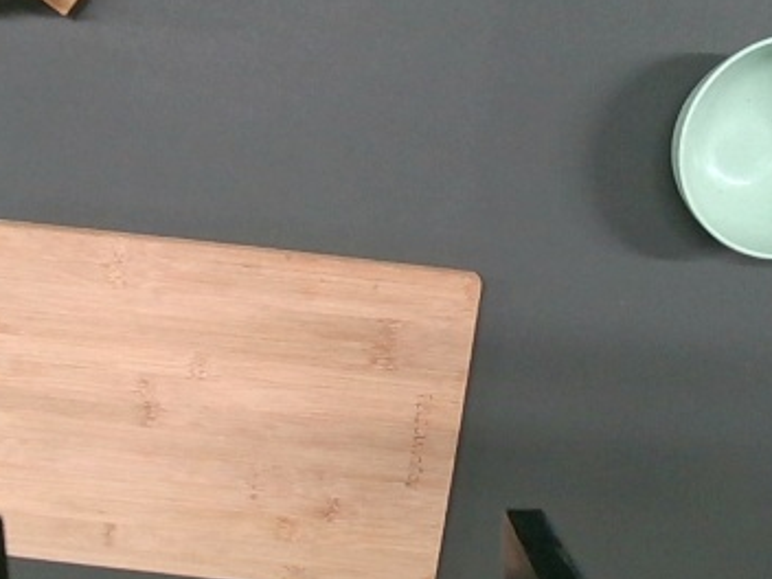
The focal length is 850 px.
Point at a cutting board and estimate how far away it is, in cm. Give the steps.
Pixel: (209, 411)
Edges: (197, 576), (232, 247)
Size in the image = sqrt((232 - 197)**2 + (576 - 247)**2) = 331 px
Actual size ~ 23.8 cm
Depth = focal length * actual size / size in the image = 850 * 23.8 / 331 = 61.1 cm
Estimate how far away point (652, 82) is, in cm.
54.9
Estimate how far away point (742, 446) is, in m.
0.594
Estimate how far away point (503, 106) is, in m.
0.552
